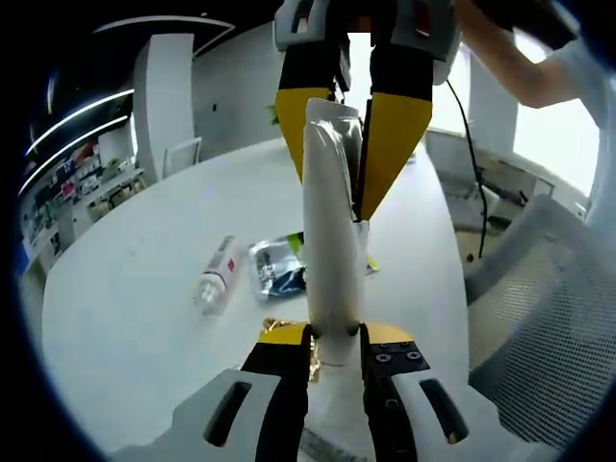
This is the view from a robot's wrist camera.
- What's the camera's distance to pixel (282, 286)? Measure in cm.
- 23.5 cm or so.
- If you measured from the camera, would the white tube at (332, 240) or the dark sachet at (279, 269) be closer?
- The white tube, I think.
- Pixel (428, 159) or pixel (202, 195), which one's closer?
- Going with pixel (202, 195).
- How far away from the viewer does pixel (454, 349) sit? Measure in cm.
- Roughly 15.6 cm from the viewpoint.
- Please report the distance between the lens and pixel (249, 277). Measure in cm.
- Roughly 24.8 cm from the viewpoint.
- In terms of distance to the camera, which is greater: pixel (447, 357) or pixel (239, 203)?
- Pixel (239, 203) is further.
